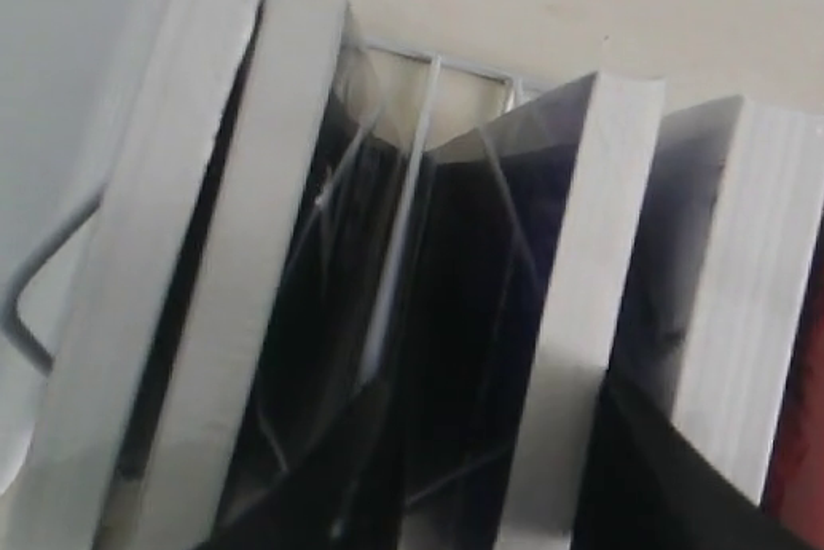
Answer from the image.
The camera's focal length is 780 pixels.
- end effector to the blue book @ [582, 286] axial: 0.01m
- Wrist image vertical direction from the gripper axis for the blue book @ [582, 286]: Up
